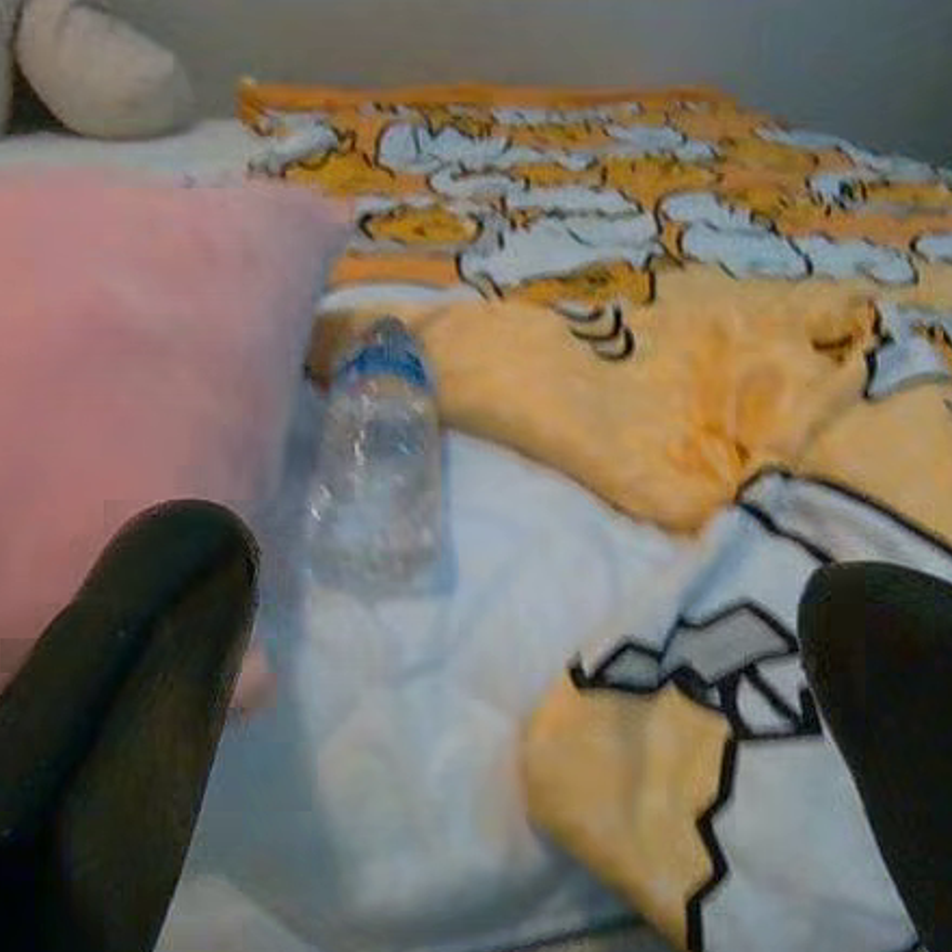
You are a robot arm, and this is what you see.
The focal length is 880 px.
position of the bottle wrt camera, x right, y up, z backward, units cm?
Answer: (-4.2, 0.6, -43.0)
